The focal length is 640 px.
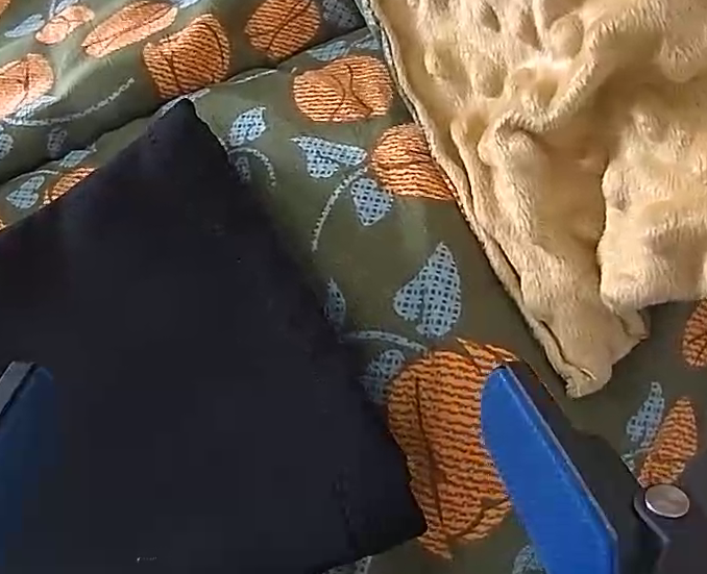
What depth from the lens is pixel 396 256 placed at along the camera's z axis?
6.66 inches

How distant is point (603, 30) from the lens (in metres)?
0.115

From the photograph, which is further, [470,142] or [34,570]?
[470,142]

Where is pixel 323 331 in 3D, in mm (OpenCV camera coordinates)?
(-7, 11, 158)

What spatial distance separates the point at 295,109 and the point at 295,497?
4.98 inches

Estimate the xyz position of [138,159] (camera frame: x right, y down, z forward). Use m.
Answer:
(-0.069, -0.040, 0.194)

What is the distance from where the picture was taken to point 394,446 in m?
0.147

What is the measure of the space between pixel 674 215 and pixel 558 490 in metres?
0.061

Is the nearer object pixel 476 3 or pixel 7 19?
pixel 476 3

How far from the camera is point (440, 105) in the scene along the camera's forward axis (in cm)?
18.7

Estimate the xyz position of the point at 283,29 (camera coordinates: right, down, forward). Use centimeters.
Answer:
(-2.6, -10.0, 23.5)

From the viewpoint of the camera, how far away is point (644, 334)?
0.504 feet

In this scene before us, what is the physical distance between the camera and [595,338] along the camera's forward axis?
0.490 feet

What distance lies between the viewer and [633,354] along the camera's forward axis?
0.513 ft

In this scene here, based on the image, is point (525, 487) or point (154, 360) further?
point (154, 360)

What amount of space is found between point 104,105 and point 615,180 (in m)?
0.172

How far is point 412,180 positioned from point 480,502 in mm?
90

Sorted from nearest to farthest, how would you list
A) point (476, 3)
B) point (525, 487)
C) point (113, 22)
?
point (525, 487) → point (476, 3) → point (113, 22)

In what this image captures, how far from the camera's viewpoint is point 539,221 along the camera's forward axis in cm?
15.2

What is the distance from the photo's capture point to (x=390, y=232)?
0.173 metres

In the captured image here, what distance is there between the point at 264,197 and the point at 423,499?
9.6 centimetres

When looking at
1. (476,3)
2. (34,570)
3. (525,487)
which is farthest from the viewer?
(476,3)

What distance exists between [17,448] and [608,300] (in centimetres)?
12.5
